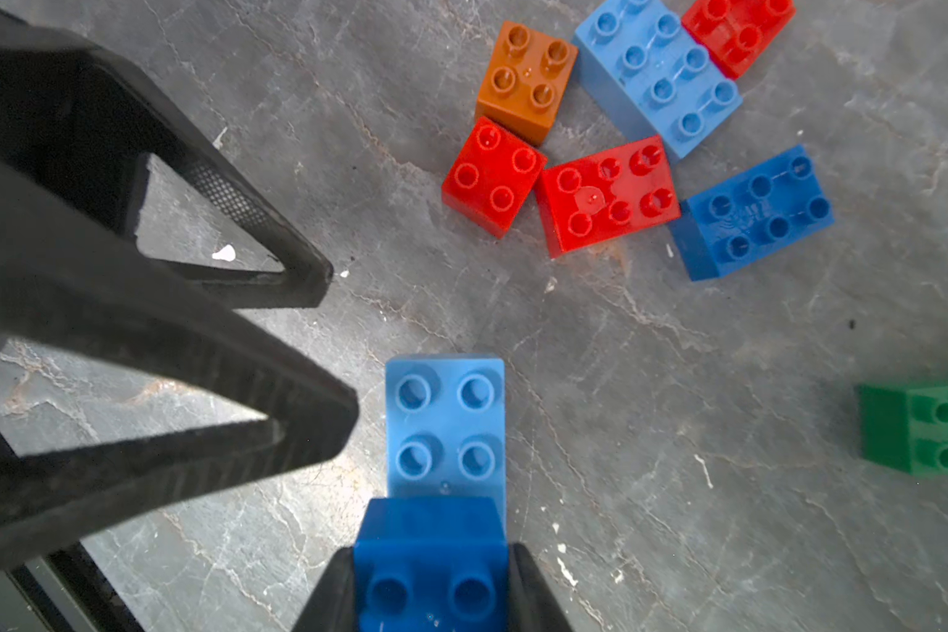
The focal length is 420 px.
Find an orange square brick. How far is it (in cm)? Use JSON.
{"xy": [529, 71], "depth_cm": 16.3}
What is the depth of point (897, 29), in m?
0.175
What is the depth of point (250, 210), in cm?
12.3
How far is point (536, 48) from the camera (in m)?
0.164
